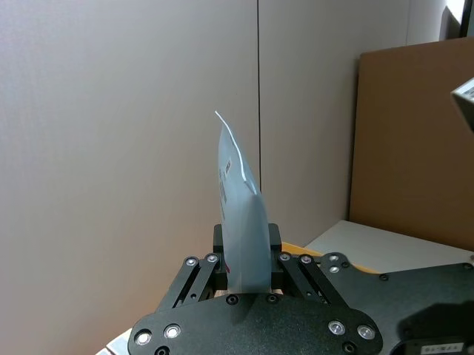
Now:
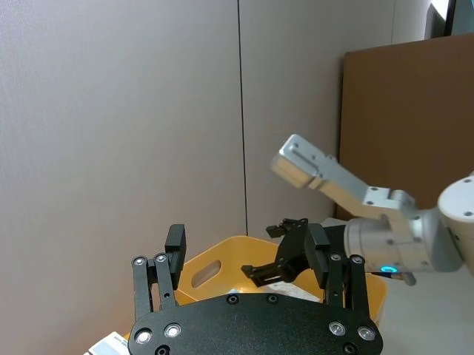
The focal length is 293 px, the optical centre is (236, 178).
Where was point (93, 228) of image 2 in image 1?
[112, 224]
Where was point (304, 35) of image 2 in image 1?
[321, 35]
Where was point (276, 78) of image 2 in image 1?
[292, 77]
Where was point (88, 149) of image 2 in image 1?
[109, 145]
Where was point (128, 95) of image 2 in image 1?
[148, 92]
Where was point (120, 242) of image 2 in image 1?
[137, 239]
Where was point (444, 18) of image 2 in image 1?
[458, 21]
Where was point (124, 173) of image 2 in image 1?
[143, 170]
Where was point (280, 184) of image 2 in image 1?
[294, 185]
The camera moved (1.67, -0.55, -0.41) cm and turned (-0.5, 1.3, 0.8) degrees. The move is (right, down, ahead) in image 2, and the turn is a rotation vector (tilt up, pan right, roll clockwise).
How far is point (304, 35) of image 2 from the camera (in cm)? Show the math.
In image 1: (321, 35)
Lens distortion: small
With the camera's turn undone = (321, 35) rotated by (0.5, -1.3, -0.8) degrees = (312, 32)
Parallax in x = 312 - 304 = 8 px, too small to triangulate
Depth by eye ≈ 68.6 cm
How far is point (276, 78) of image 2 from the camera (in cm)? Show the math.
In image 1: (292, 77)
Lens distortion: small
With the camera's turn undone = (292, 77) rotated by (0.5, -1.3, -0.8) degrees = (284, 74)
Parallax in x = 284 - 276 = 8 px, too small to triangulate
Depth by eye ≈ 63.0 cm
